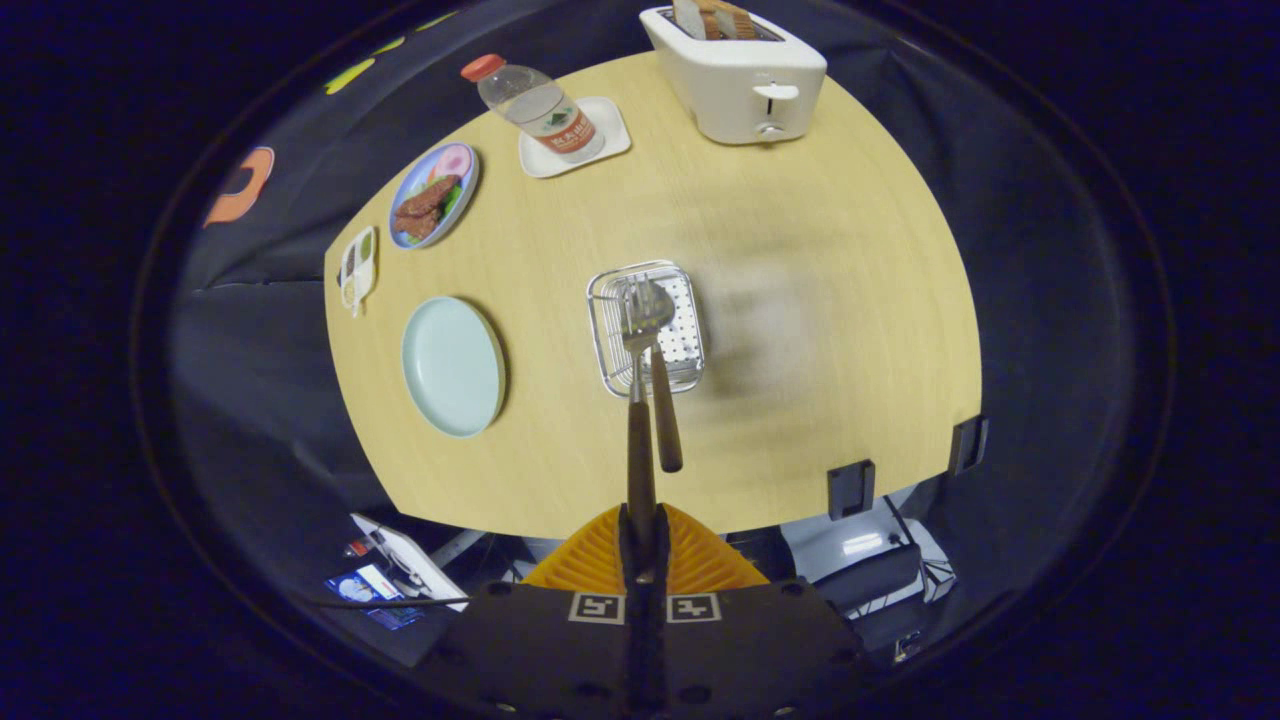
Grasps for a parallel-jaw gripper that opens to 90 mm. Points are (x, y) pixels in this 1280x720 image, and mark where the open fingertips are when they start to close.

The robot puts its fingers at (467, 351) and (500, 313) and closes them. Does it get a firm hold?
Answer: Yes

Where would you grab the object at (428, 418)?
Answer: [[462, 341], [486, 305]]

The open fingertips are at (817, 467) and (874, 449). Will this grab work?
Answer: No

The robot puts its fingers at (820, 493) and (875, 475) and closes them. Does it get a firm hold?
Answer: Yes

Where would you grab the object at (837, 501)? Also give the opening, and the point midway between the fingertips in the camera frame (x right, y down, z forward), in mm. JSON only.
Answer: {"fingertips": [[817, 488], [877, 470]], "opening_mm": 78, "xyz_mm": [222, 146, 286]}

